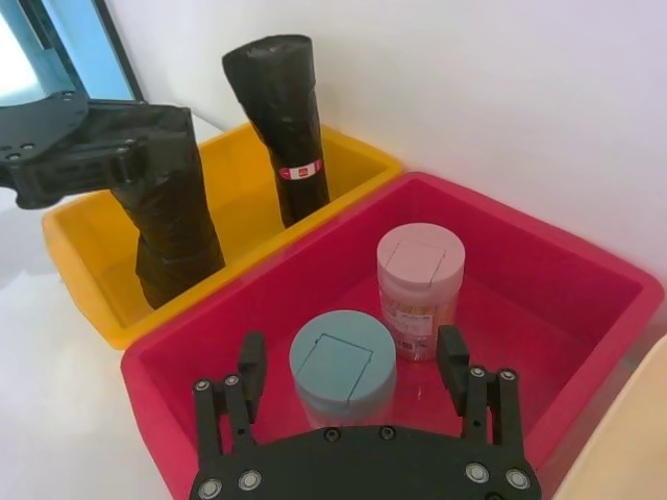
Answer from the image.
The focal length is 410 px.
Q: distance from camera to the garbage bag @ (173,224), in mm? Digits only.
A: 249
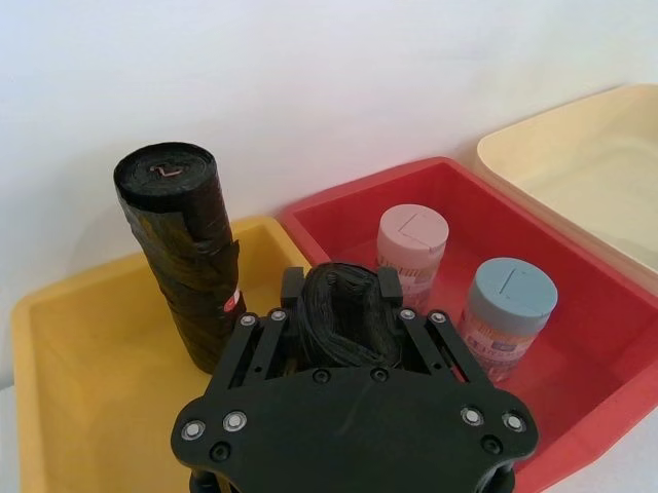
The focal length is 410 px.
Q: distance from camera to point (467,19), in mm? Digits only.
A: 329
